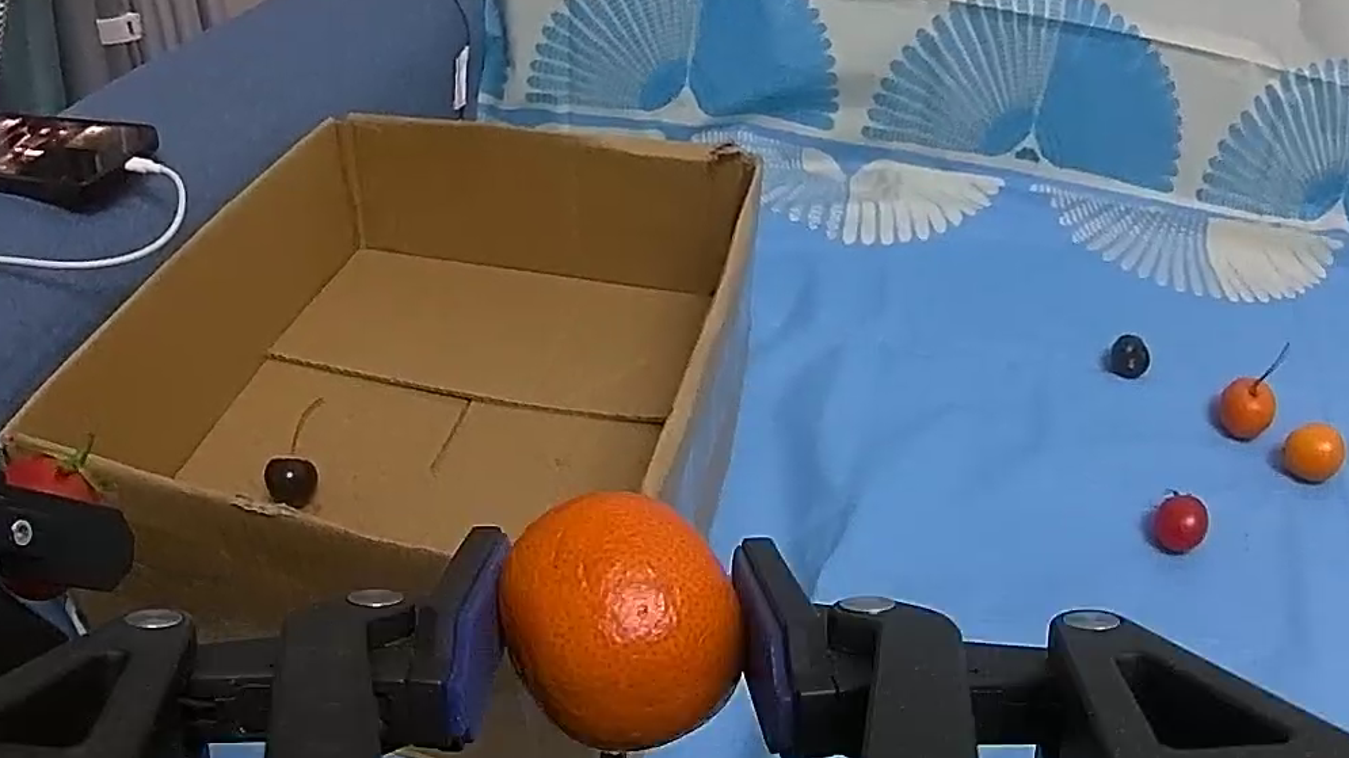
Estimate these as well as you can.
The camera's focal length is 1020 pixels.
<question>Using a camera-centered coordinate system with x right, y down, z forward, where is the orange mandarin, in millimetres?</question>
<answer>0, 35, 114</answer>
